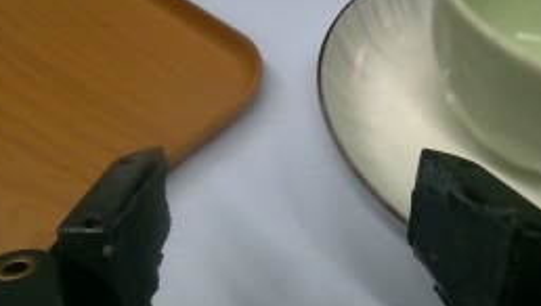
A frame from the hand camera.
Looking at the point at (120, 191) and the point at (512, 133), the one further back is the point at (512, 133).
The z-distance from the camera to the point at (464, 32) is 14.4 cm.
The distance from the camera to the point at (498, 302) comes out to 7.2 cm.
